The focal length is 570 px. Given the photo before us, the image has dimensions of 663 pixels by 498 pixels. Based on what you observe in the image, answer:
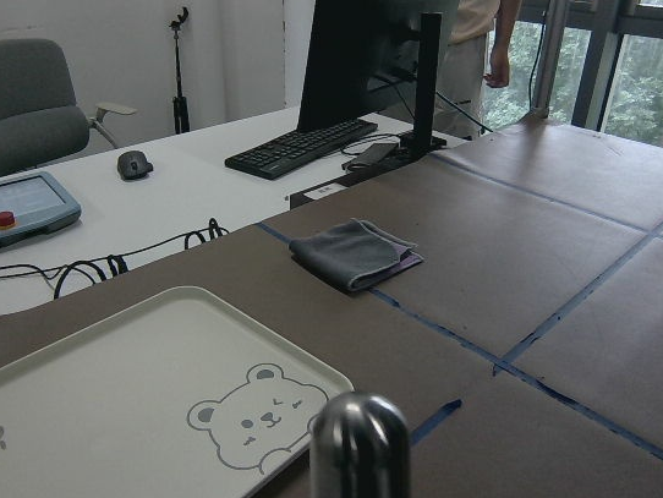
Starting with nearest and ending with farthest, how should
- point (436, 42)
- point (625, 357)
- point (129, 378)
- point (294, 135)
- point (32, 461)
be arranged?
point (32, 461), point (129, 378), point (625, 357), point (436, 42), point (294, 135)

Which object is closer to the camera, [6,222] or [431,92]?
[6,222]

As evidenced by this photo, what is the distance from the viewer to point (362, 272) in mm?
672

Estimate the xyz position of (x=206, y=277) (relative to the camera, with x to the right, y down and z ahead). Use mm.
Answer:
(-152, 34, 687)

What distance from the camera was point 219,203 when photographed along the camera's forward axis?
3.642ft

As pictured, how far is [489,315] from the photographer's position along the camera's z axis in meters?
0.63

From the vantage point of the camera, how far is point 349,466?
13.6 centimetres

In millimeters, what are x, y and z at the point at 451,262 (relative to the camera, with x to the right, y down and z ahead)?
(153, 17, 728)

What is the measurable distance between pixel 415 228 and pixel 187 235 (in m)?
0.33

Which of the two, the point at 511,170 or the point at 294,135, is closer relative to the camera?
the point at 511,170

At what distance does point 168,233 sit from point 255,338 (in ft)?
1.57

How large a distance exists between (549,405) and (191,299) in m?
0.38

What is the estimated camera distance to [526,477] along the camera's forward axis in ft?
1.47

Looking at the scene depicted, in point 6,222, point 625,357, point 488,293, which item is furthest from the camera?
point 6,222

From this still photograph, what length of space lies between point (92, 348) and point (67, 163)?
0.84m

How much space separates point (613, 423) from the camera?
1.630 feet

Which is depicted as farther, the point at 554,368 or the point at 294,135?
the point at 294,135

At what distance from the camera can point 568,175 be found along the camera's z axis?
0.99 meters

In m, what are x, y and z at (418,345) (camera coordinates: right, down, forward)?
(0.089, 0.098, 0.583)

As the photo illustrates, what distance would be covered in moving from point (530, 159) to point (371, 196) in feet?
1.17

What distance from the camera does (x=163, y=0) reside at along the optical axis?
265.3 cm

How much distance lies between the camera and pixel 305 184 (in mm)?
1204

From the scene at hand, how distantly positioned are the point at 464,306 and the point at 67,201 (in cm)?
76.2
